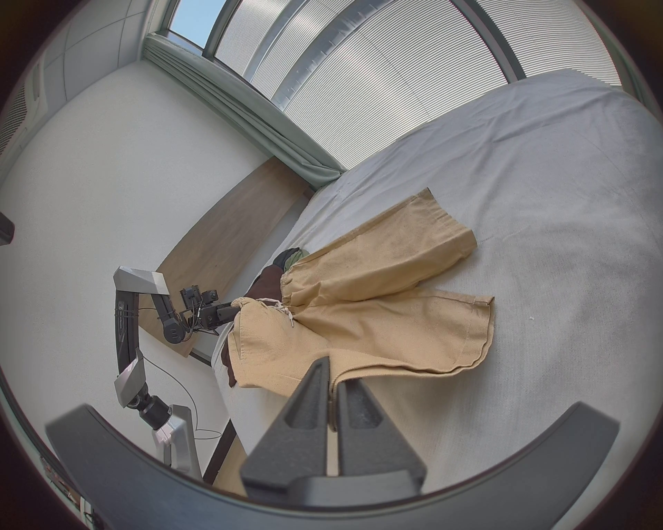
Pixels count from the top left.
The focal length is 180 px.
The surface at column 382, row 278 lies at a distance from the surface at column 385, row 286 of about 1.3 cm.
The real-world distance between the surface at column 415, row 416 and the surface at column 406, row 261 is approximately 18.9 cm.
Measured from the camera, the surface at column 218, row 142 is 102.5 cm away.
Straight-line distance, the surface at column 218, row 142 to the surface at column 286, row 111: 55.0 cm.
